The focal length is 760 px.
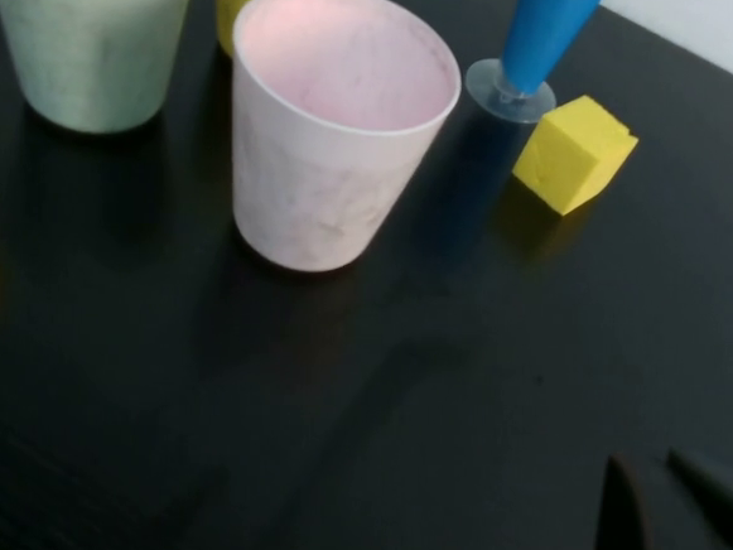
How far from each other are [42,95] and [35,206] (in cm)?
5.0

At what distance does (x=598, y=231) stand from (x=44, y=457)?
0.263 metres

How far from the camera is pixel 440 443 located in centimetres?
27.5

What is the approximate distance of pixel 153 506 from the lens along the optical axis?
23.4 cm

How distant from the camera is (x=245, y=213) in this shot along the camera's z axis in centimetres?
29.6

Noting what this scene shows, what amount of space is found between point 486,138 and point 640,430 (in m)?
0.168

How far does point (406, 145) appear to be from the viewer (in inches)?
9.98

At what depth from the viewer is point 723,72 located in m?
0.506

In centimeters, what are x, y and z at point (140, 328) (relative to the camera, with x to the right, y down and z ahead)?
(-8.1, 1.9, 27.2)

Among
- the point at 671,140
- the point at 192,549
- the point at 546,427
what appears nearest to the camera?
the point at 192,549

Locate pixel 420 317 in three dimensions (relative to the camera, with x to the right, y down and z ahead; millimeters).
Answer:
(22, 17, 309)

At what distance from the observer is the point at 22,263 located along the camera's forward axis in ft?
0.909

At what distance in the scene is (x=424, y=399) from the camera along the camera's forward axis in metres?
0.285

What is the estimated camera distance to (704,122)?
1.509 ft

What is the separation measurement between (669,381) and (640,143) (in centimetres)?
16.0

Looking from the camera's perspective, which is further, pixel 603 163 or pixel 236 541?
pixel 603 163

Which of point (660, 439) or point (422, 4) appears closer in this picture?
point (660, 439)

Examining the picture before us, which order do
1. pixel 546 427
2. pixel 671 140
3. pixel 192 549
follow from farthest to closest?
pixel 671 140 → pixel 546 427 → pixel 192 549

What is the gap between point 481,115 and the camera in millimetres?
408

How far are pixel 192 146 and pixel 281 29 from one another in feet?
0.248

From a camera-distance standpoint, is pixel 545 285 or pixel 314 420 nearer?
pixel 314 420

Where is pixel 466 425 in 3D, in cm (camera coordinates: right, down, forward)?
(3.7, 5.6, 28.2)

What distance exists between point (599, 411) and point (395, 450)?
0.089 metres
